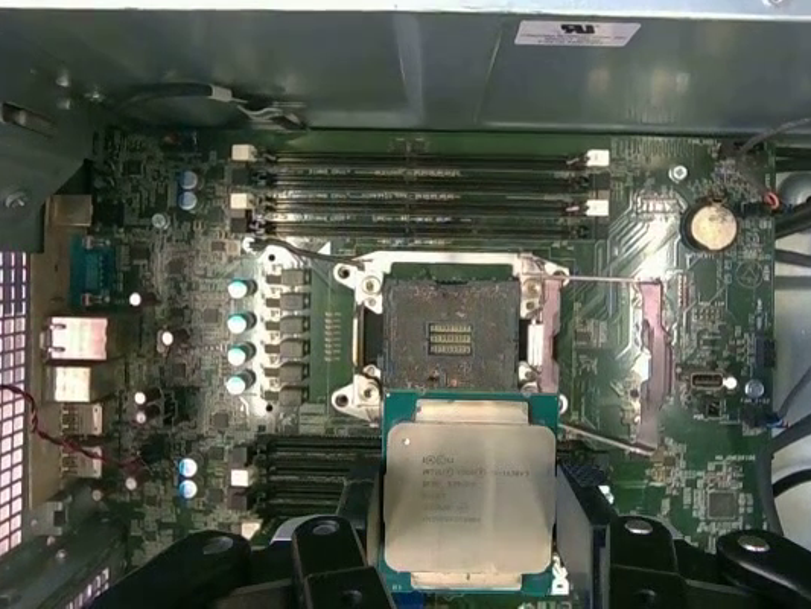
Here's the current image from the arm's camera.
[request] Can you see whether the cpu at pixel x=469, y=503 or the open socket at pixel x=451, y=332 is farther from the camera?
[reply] The open socket
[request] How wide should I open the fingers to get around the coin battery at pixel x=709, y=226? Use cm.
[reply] About 2.4 cm
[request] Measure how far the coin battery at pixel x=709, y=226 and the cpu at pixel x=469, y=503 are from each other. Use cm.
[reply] About 17.3 cm
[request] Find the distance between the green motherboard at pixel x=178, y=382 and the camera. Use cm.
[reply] About 26.7 cm
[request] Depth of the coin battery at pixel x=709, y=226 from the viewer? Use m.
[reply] About 0.262 m
